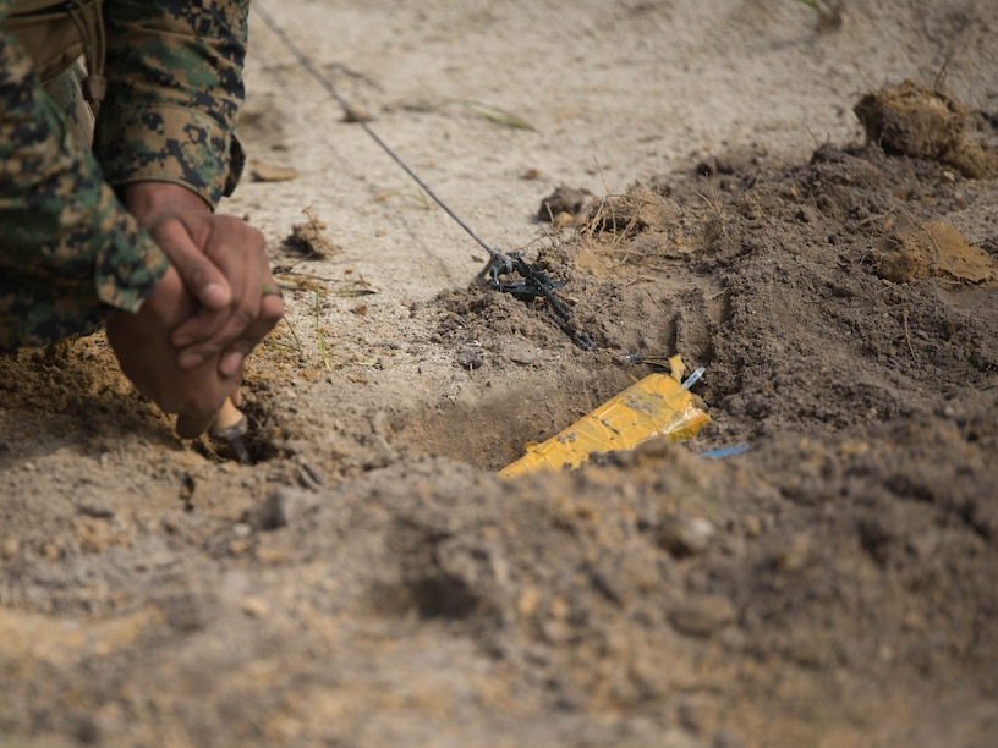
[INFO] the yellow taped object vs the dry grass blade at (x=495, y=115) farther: the dry grass blade
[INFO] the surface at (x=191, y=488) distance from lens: 106 cm
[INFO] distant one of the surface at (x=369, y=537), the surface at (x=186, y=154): the surface at (x=186, y=154)
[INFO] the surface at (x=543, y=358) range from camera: 125 cm
